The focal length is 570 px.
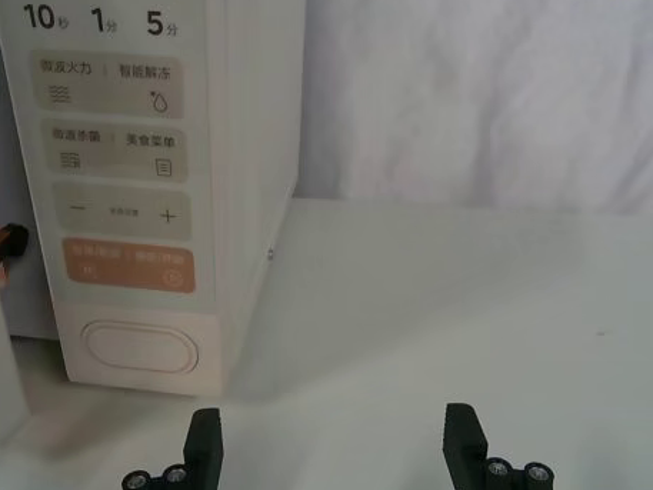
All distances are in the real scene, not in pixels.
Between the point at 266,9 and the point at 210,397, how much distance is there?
0.20 meters

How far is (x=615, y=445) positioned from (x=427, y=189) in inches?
13.66

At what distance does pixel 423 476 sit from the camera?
0.27m

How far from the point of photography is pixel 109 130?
0.21 metres

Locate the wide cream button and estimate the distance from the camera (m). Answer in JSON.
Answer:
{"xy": [139, 353], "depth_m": 0.266}

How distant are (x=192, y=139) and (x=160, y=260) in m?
0.06

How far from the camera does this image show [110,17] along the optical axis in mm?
192

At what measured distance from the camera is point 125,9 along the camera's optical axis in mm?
190

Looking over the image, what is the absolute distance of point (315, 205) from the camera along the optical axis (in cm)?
51.4

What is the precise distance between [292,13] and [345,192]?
25.1 cm

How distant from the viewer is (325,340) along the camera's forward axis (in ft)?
1.14

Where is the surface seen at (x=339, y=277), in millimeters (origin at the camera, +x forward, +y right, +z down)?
(411, 9, 24)

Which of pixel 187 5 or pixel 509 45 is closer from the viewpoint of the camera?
pixel 187 5

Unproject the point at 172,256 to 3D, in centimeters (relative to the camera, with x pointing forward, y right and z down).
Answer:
(23.8, -6.6, 0.5)

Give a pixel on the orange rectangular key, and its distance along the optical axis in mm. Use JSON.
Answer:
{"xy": [130, 265], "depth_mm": 242}

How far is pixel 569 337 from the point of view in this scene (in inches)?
14.43

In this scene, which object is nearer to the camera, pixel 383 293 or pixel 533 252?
pixel 383 293

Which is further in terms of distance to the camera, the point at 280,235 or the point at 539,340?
the point at 280,235

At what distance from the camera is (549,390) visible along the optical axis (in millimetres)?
322
